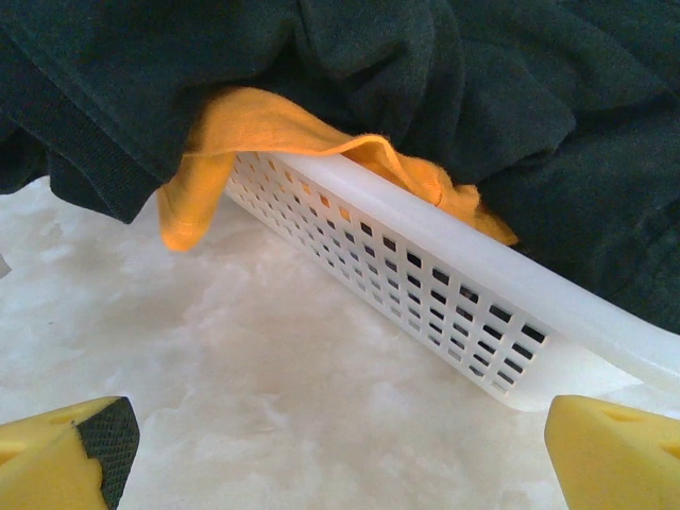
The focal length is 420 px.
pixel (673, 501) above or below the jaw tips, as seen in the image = below
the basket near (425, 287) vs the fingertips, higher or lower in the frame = higher
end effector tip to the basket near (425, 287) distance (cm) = 6.6
